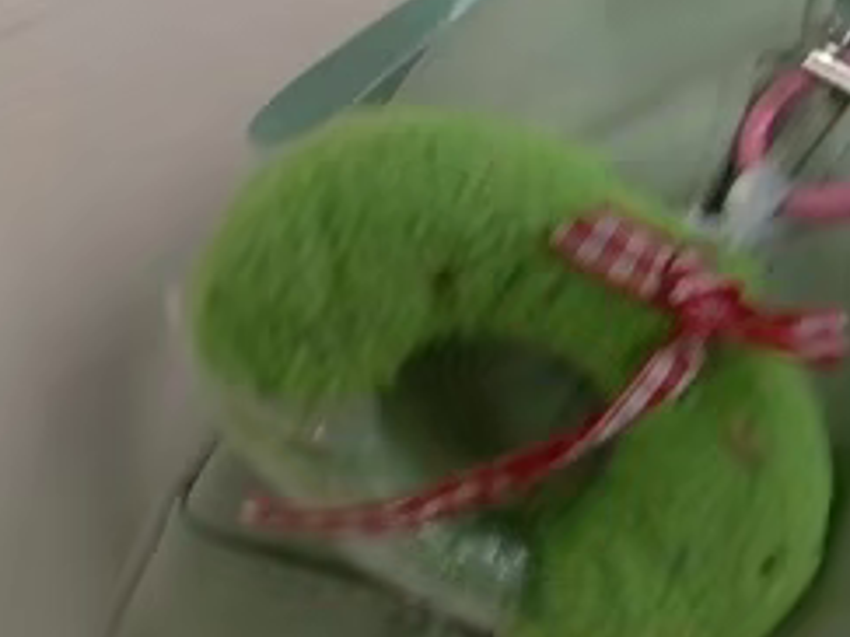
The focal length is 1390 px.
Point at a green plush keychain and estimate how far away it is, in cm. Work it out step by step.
Pixel: (414, 253)
Endpoints: (211, 242), (827, 526)
Size in pixels = sqrt((827 - 211)^2 + (526 - 242)^2) = 678 px
Actual size ≈ 7.5 cm
Distance = focal length * actual size / size in pixels = 1390 * 7.5 / 678 = 15.4 cm
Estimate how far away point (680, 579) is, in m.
0.15
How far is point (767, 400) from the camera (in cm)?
14.9
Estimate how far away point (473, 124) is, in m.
0.15
